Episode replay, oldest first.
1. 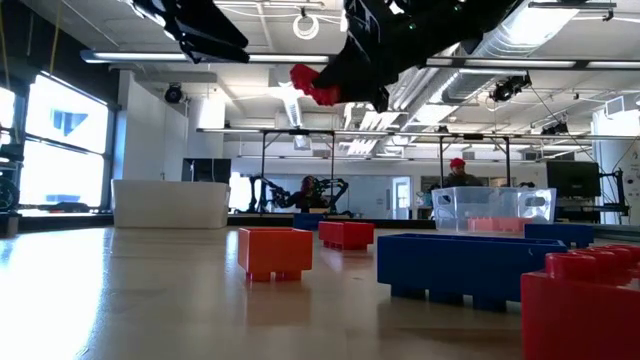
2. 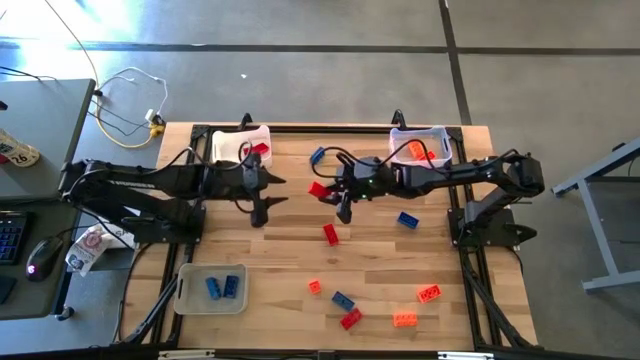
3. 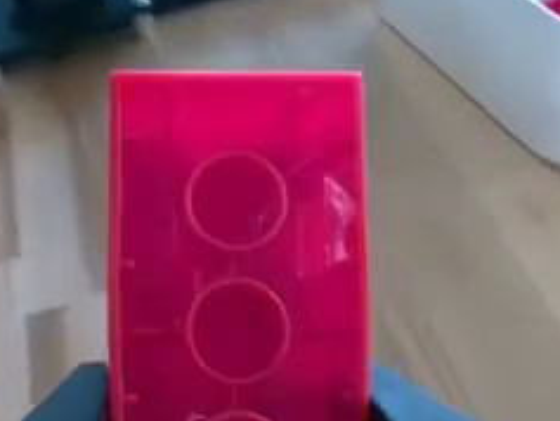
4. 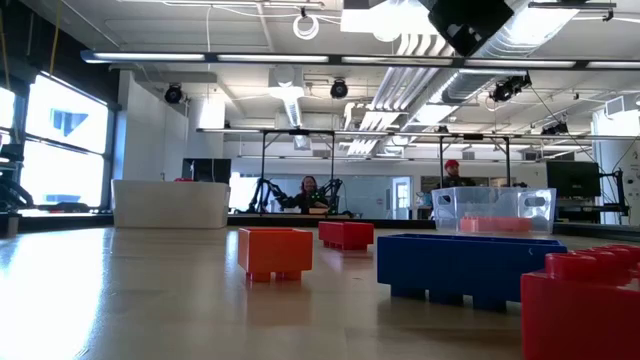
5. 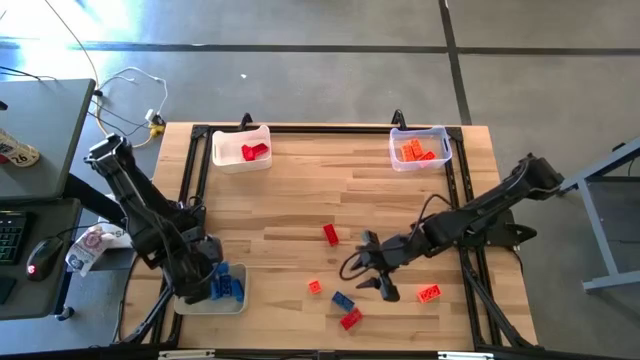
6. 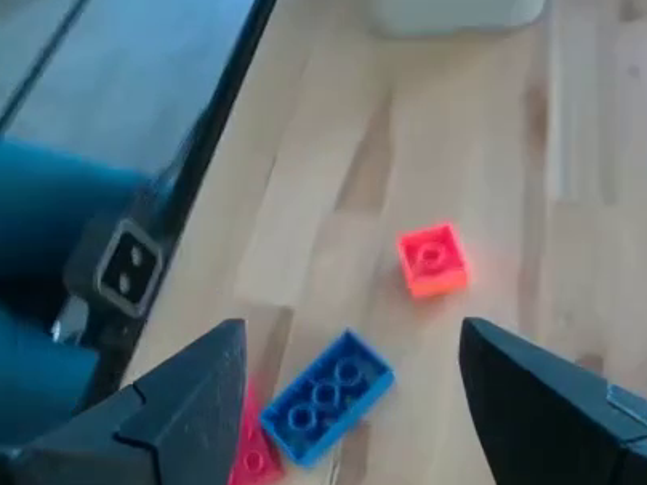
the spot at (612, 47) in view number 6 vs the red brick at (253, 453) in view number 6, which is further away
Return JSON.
{"value": "spot at (612, 47) in view number 6"}

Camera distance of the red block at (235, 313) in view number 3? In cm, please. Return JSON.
{"value_cm": 9.0}

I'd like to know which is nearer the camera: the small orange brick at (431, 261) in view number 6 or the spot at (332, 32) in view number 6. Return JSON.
{"value": "small orange brick at (431, 261) in view number 6"}

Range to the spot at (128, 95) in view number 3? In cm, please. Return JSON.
{"value_cm": 9.4}

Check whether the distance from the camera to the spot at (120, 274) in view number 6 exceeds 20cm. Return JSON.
{"value": true}

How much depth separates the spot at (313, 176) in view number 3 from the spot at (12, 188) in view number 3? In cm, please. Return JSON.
{"value_cm": 32.2}

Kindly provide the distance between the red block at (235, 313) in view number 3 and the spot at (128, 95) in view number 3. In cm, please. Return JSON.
{"value_cm": 3.0}

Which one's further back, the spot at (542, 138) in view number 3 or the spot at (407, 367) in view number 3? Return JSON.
{"value": "spot at (542, 138) in view number 3"}

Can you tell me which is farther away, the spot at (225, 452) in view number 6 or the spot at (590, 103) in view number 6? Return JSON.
{"value": "spot at (590, 103) in view number 6"}

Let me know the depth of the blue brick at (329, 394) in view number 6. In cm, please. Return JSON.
{"value_cm": 25.8}

